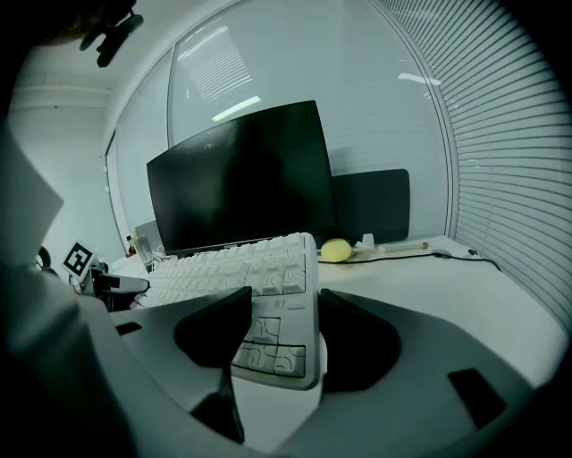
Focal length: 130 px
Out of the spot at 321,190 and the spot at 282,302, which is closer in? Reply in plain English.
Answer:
I'd say the spot at 282,302.
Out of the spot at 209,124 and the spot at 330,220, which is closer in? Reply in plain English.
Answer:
I'd say the spot at 330,220.
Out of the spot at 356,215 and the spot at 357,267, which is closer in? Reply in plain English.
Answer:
I'd say the spot at 357,267.
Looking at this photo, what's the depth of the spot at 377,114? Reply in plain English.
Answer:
Around 33.0 cm.
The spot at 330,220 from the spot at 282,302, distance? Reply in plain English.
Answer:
It comes to 28.8 cm.
